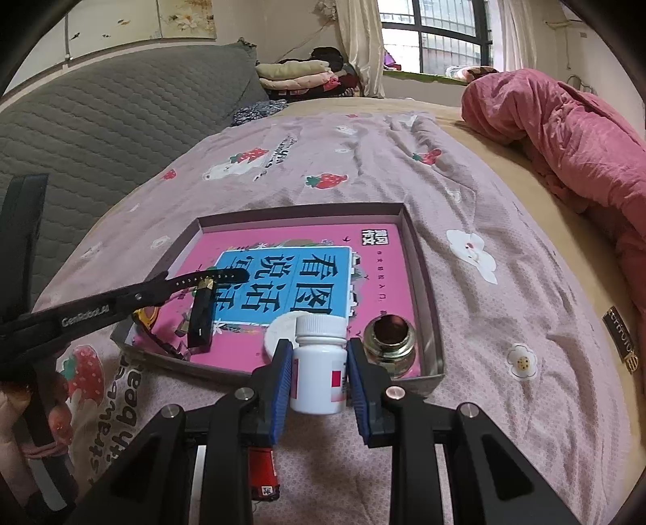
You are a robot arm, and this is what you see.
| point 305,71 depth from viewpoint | 123.4 cm. |
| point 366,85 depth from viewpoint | 174.1 cm. |
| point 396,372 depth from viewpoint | 15.8 cm. |
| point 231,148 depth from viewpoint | 61.3 cm. |
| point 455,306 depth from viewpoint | 21.2 cm. |
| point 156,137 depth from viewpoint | 64.2 cm. |
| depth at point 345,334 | 11.3 cm. |
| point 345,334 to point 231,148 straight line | 70.4 cm. |
